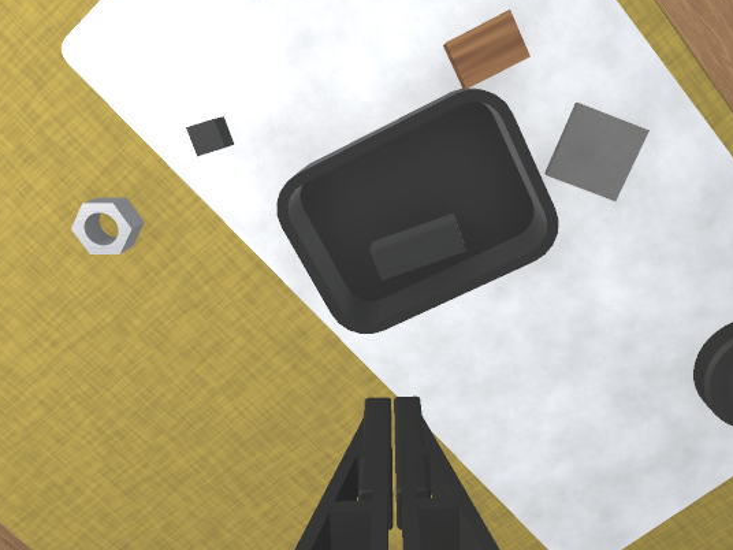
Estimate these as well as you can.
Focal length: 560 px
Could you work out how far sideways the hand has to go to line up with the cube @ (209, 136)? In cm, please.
12.4 cm left.

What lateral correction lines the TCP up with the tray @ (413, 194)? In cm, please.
1.8 cm right.

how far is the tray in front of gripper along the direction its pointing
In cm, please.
25.0 cm.

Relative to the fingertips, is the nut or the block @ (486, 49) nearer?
The block.

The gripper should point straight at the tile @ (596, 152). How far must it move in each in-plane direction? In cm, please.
15.0 cm right / 5.7 cm up.

